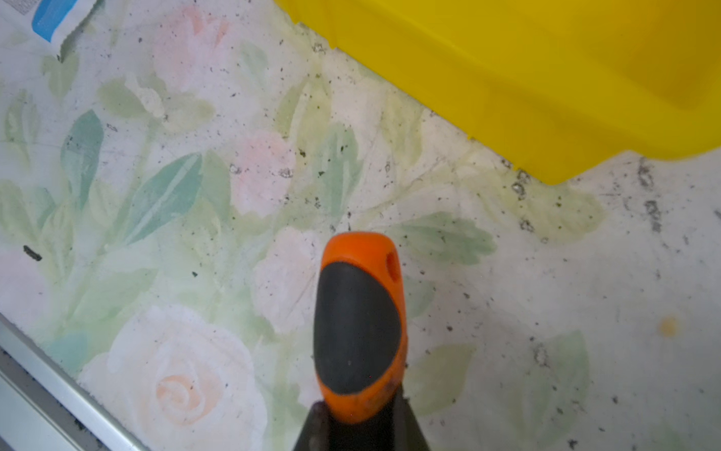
Work out how far the point at (523, 292) is from the camera's viewpoint.
Options: 7 centimeters | 15 centimeters | 31 centimeters
15 centimeters

Which is the more faraway one, the point at (343, 21) or the point at (234, 42)?
Options: the point at (343, 21) | the point at (234, 42)
the point at (234, 42)

Not the pixel distance, the real one: how far is the point at (343, 21) from the point at (98, 280)?
Options: 8 centimeters | 32 centimeters | 16 centimeters
16 centimeters

